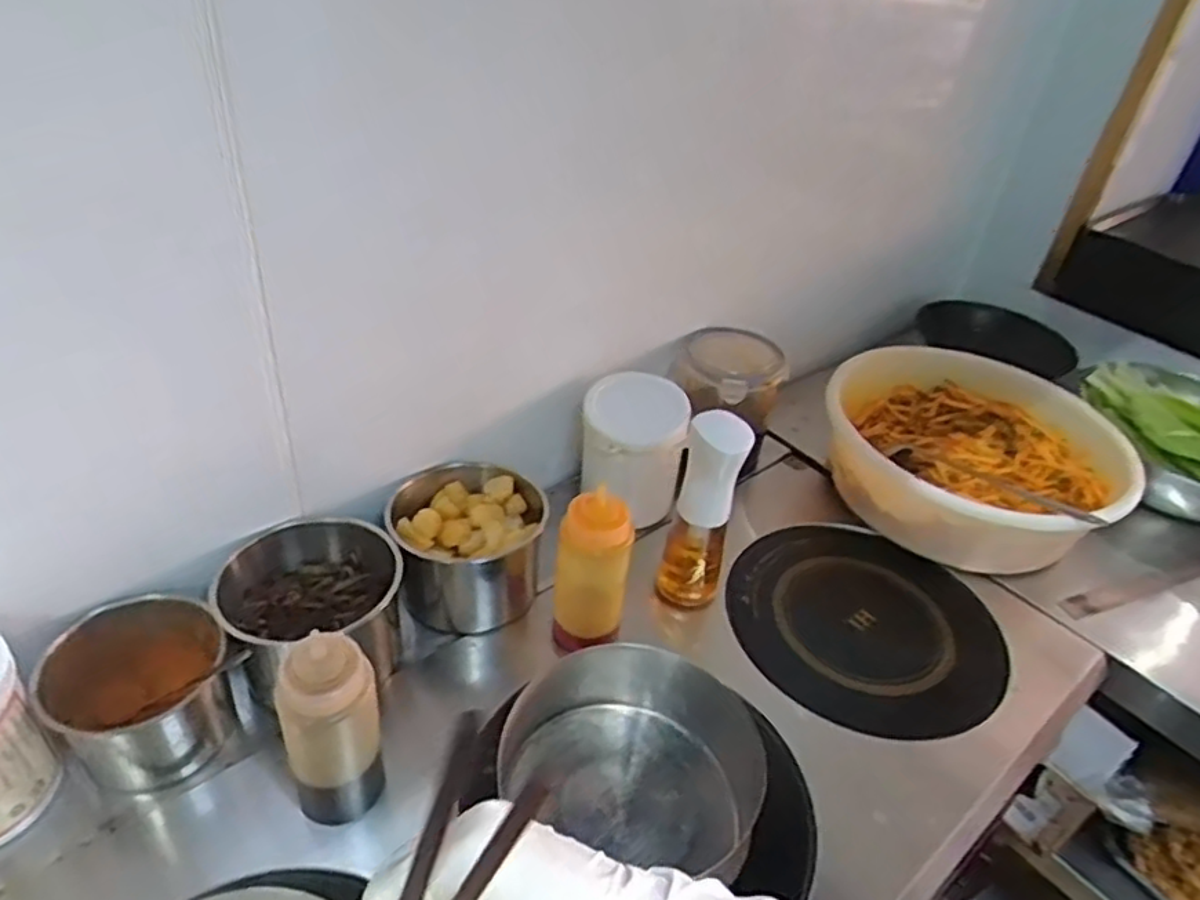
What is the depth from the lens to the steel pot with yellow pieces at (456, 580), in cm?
84.6
